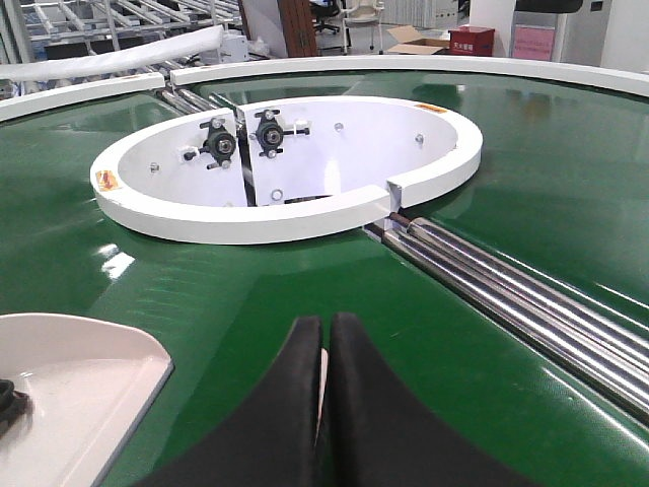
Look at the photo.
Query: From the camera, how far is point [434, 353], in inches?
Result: From where the picture was taken, point [434, 353] is about 16.9 inches away.
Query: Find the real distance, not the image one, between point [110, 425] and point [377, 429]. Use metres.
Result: Measured point to point, point [110, 425] and point [377, 429] are 0.366 metres apart.
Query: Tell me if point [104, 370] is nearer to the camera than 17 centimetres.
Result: No
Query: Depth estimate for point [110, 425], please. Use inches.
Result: Relative to the camera, point [110, 425] sits at a depth of 14.9 inches.
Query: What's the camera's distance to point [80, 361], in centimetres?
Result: The estimated depth of point [80, 361] from the camera is 43.7 centimetres.
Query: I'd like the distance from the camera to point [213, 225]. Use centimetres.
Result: Relative to the camera, point [213, 225] sits at a depth of 60.1 centimetres.
